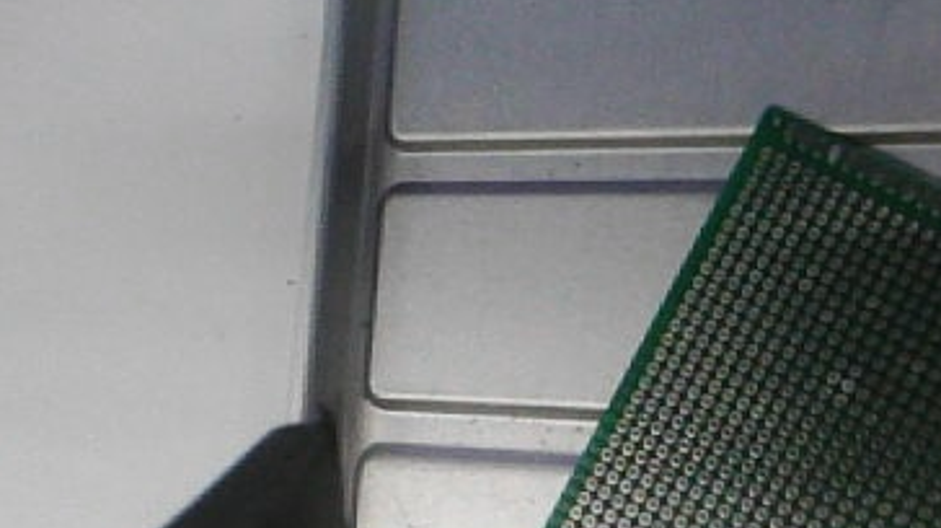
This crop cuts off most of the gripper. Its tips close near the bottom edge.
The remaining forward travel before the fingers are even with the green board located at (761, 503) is 7 centimeters.
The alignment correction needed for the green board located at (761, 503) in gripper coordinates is 2 centimeters to the right and 5 centimeters down.
